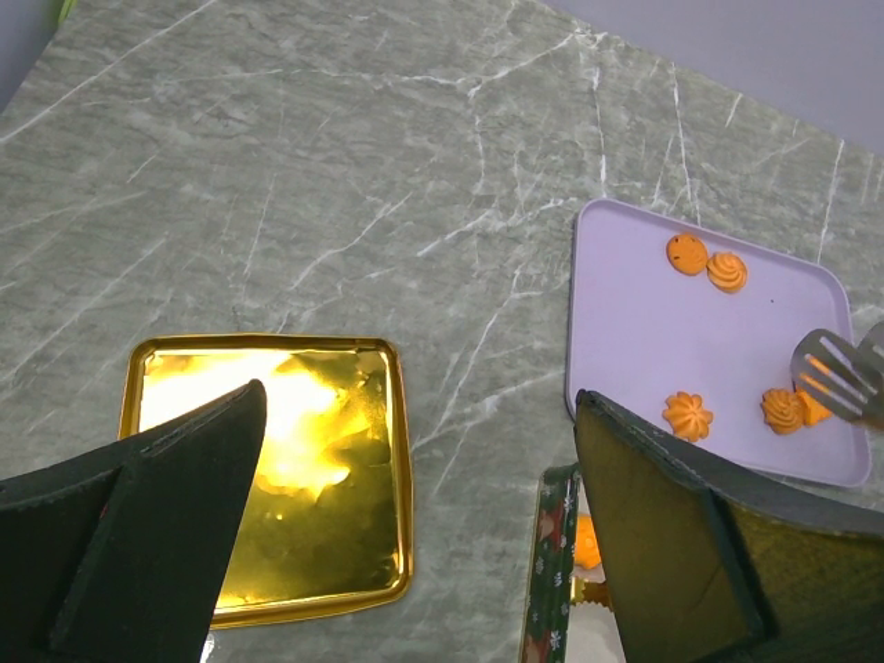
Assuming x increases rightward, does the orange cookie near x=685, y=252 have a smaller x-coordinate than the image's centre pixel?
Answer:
no
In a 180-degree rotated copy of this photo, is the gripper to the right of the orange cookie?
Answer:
yes
